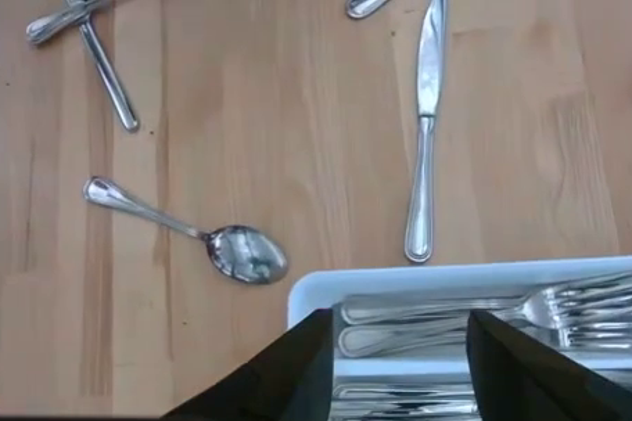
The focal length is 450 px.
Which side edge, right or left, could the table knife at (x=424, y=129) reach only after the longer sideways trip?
left

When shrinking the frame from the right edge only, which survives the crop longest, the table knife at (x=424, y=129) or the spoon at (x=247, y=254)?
the spoon

